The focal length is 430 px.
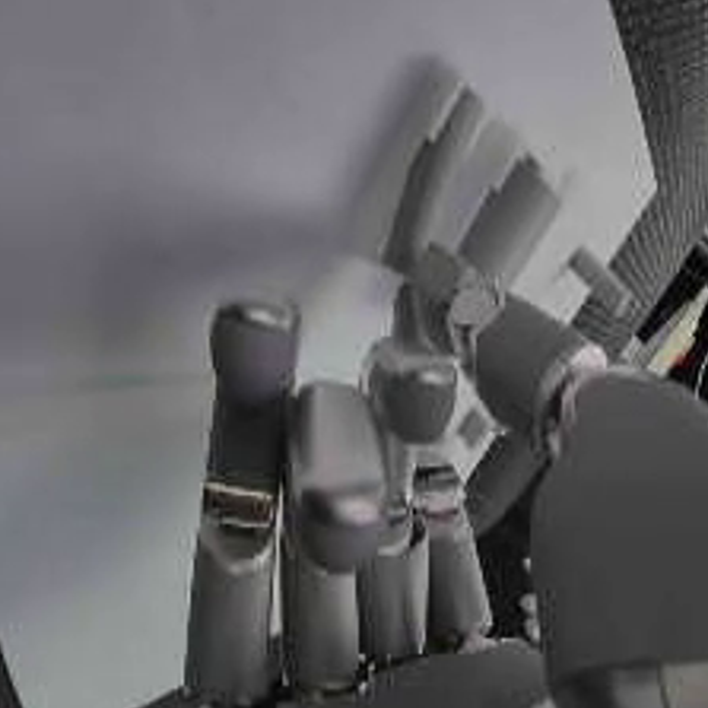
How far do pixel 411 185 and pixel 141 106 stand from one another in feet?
0.268

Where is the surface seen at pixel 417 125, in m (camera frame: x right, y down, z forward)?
(0.017, -0.058, 0.128)

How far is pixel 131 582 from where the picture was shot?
16.0 cm

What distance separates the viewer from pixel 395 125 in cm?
12.4

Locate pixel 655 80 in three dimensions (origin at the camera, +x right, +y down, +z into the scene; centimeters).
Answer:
(17.0, -14.1, 19.4)

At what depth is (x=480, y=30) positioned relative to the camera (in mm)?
117

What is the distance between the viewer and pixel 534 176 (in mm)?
135

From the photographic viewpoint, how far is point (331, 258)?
142 mm

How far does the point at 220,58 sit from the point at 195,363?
7.1 cm

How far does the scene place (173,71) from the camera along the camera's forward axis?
8.4cm

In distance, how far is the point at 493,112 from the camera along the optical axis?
0.466ft

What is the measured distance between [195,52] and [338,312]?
89 mm

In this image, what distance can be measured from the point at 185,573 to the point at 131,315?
0.376 feet

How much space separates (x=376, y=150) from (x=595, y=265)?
0.565 ft

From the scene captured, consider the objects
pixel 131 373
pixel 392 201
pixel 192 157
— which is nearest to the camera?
pixel 192 157

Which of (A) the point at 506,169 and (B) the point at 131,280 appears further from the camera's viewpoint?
(A) the point at 506,169

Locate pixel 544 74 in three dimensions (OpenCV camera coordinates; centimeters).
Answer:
(6.8, -9.0, 14.2)

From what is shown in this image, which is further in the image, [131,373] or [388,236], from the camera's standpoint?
[388,236]

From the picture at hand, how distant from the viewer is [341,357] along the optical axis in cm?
17.4

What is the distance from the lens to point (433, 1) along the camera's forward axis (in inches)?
4.11

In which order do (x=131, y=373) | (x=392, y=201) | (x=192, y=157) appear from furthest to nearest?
(x=392, y=201) → (x=131, y=373) → (x=192, y=157)

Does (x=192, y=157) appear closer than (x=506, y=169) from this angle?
Yes
